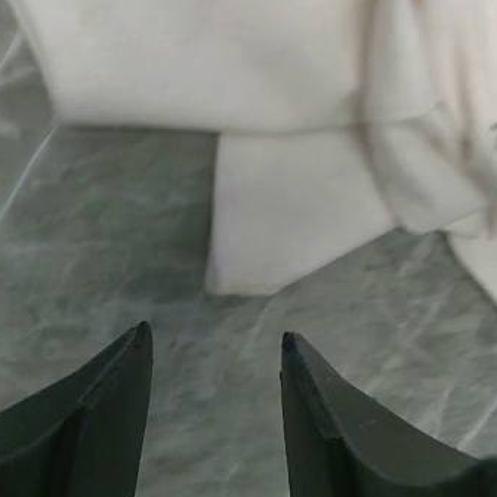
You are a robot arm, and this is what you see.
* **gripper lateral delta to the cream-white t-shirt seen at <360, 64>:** Right by 4.6 cm.
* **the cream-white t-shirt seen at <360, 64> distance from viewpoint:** 19.6 cm.
